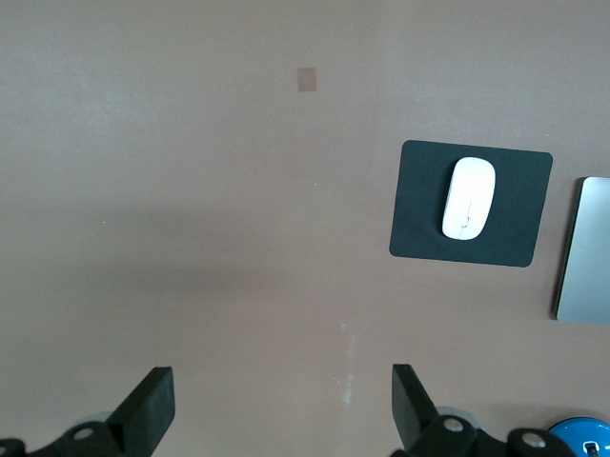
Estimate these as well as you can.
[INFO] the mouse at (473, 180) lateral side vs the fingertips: right
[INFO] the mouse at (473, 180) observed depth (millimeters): 484
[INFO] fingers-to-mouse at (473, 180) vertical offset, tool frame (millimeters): 103 up
